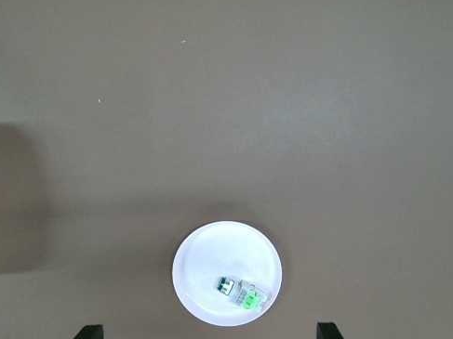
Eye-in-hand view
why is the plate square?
the plate isn't square, it's round.
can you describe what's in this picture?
a round white plate with a small clear and green object on it sits on a plain grayish-brown surface, with two dark gripper tips at the bottom edge.
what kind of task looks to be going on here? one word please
manipulation
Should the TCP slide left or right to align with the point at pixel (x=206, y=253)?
left
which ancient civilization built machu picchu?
machu picchu was built by the inca.
